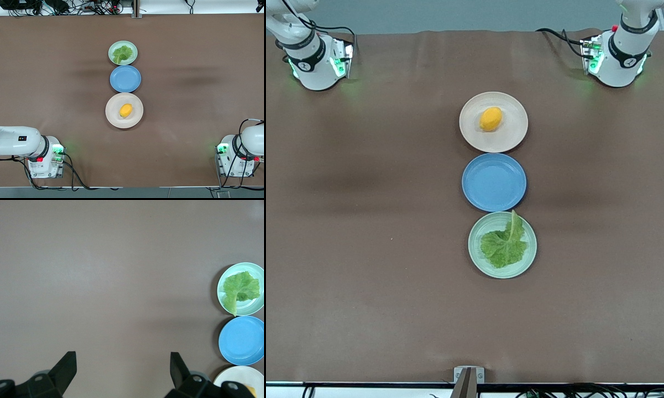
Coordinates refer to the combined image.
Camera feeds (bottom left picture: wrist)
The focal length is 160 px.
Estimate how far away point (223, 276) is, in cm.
59.1
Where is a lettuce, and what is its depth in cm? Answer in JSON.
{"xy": [241, 287], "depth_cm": 58.9}
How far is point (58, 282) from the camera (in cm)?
60.9
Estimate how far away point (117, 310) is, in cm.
62.0
